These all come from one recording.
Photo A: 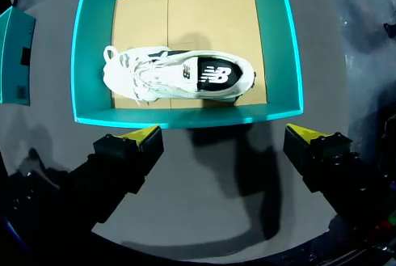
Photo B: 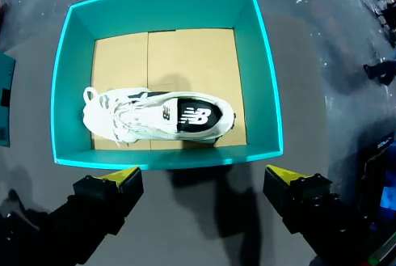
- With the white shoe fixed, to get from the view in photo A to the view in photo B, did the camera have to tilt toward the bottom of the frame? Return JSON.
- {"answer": "no"}
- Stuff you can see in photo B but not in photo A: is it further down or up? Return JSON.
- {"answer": "up"}
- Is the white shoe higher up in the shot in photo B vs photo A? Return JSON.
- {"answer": "no"}
